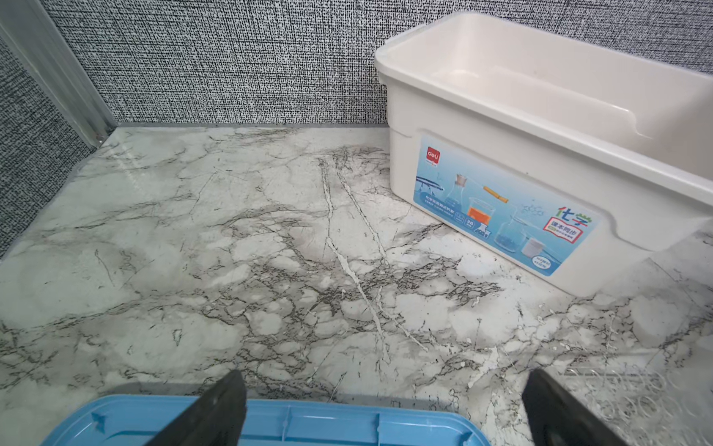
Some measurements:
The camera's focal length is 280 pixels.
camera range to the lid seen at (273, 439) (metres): 0.23
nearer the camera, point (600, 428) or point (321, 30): point (600, 428)
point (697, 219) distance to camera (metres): 0.18
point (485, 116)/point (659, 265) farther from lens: point (659, 265)
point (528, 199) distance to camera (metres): 0.26
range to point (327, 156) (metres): 0.46
